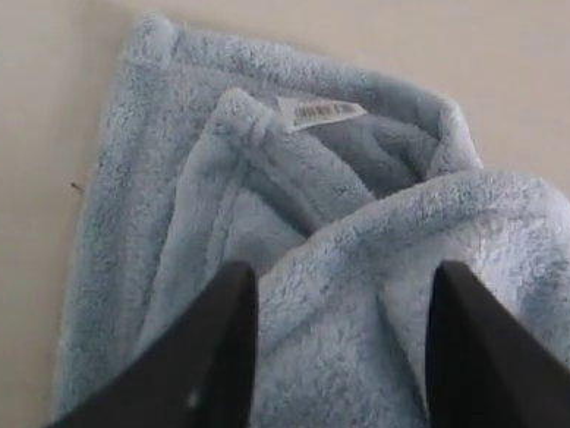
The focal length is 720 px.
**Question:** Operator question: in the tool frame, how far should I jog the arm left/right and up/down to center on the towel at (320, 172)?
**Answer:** Go 1.0 centimeters left and 3.7 centimeters down.

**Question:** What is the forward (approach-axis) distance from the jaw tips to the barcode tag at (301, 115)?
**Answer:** Looks like 16.8 centimeters.

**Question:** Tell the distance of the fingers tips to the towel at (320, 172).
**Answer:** 14.4 centimeters, roughly.

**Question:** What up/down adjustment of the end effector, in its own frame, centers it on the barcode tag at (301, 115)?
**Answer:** Move 2.5 centimeters down.

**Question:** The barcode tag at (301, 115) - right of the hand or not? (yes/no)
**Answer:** no

